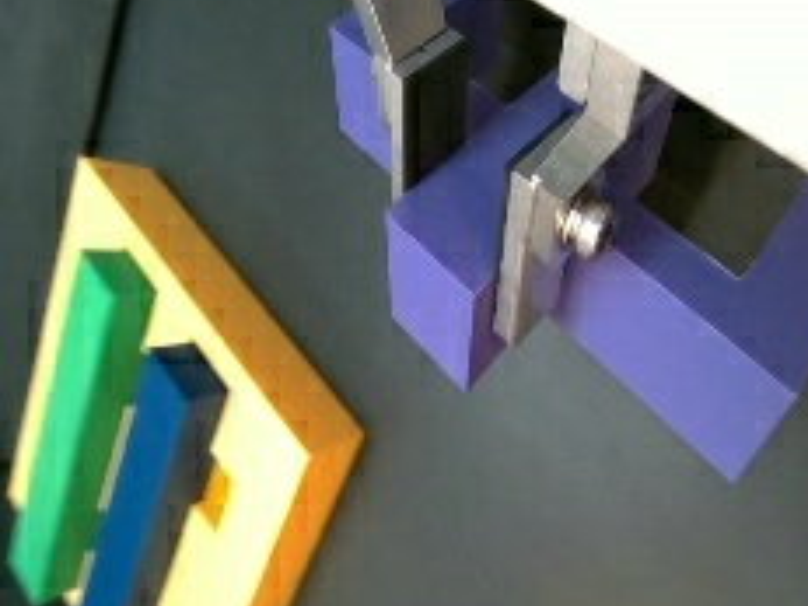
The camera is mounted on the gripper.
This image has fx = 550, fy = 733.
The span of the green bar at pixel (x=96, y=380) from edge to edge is 4.3 cm.
